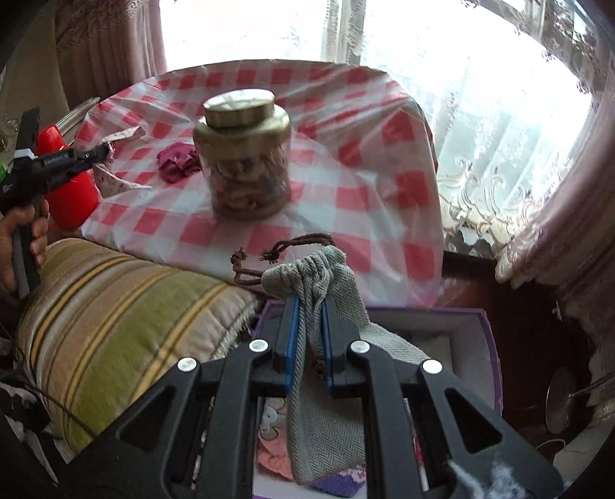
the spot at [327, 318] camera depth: 10 cm
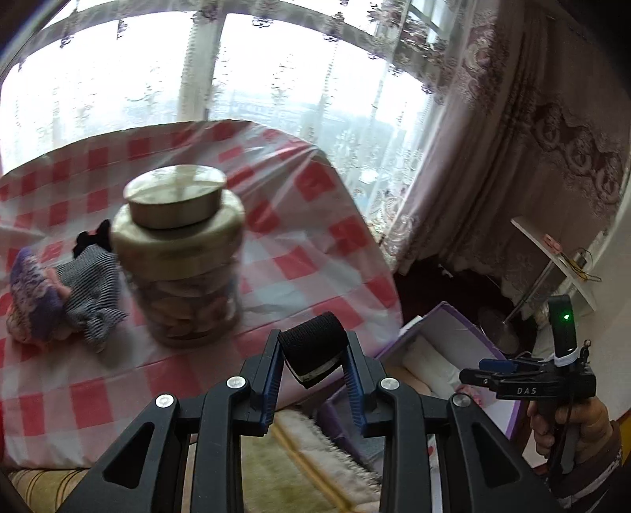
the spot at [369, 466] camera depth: 18 cm
